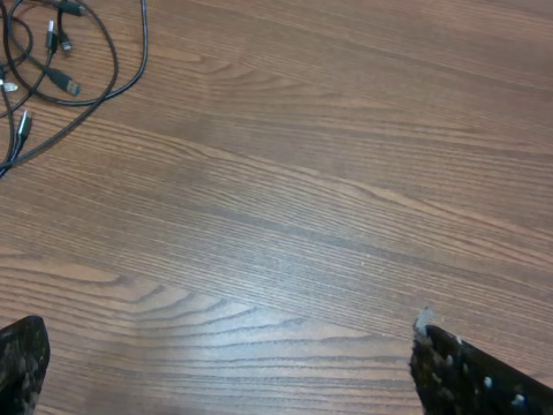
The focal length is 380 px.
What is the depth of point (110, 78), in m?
0.438
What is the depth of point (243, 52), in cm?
47.8
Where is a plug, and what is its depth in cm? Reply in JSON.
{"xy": [59, 78], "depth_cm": 42.1}
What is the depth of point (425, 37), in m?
0.531
